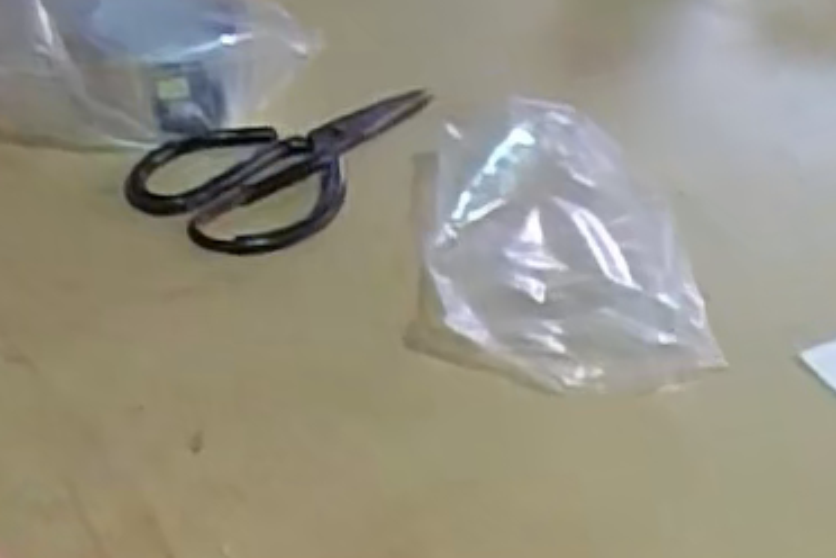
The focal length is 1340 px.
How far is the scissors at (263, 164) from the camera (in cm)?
71.1
